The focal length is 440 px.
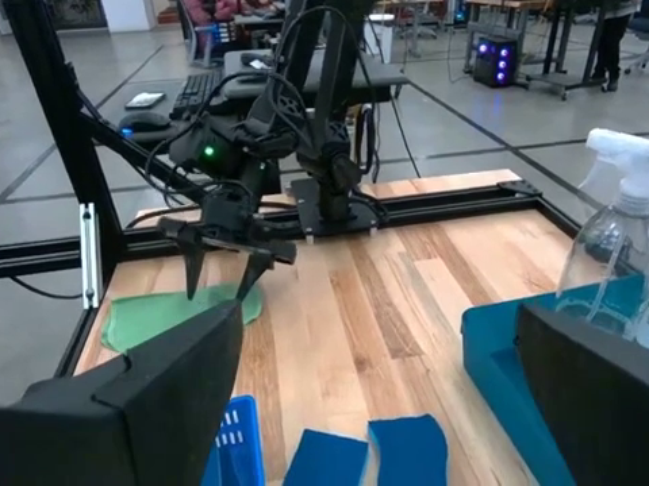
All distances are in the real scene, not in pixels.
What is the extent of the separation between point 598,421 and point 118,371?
0.082 m

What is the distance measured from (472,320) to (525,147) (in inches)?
129.65

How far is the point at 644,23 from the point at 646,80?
61.7cm

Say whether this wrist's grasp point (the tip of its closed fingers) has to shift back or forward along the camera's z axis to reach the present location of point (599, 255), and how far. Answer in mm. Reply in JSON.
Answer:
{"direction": "forward", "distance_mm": 286}

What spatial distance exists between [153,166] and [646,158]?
606 mm

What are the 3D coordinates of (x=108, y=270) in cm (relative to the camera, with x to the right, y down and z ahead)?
(-33.1, 4.3, 68.8)

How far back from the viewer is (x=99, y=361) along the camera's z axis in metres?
0.534

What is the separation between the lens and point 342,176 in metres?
0.687

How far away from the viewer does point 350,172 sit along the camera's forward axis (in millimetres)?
693

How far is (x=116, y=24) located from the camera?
20.093ft

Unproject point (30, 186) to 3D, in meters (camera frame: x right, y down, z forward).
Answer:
(-2.091, -0.400, 3.190)

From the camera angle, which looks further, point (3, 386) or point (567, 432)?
point (3, 386)

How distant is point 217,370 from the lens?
90mm

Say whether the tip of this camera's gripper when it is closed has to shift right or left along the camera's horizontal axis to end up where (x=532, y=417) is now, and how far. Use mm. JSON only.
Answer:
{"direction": "right", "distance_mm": 160}

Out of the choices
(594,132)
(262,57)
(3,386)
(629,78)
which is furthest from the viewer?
(629,78)

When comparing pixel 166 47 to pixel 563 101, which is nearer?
pixel 563 101

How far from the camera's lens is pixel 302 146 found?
650mm

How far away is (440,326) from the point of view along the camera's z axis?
0.551 m

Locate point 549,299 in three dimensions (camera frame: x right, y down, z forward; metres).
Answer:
(0.249, 0.062, 0.477)

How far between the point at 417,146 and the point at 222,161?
10.203ft

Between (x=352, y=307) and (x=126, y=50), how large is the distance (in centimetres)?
618.6

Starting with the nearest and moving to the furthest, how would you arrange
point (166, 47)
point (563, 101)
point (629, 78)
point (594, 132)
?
point (594, 132)
point (563, 101)
point (629, 78)
point (166, 47)

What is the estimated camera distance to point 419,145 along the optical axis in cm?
349.8

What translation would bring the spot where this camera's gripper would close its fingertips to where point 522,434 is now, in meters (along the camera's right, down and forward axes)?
(0.163, 0.152, 0.276)

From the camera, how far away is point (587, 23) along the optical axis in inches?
219.51

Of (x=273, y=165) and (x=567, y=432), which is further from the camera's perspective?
(x=273, y=165)

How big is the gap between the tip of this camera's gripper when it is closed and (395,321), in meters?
0.468
